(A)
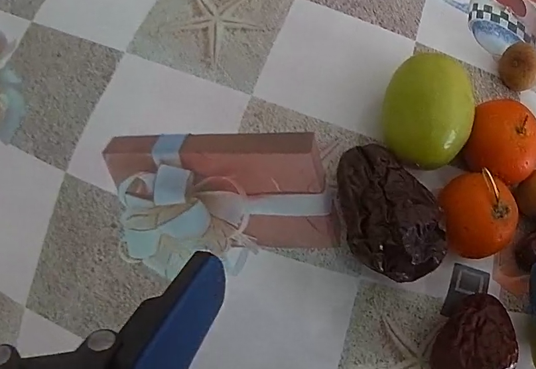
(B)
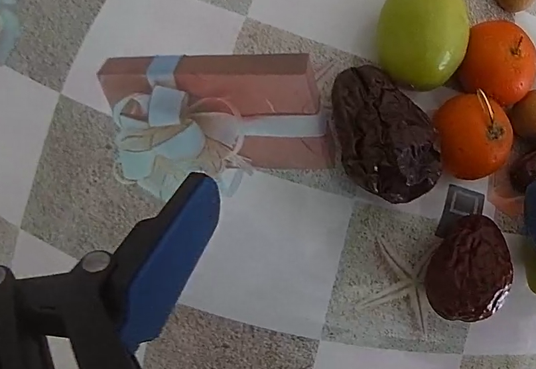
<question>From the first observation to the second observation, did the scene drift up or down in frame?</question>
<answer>up</answer>
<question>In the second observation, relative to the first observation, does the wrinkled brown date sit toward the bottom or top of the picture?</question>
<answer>top</answer>
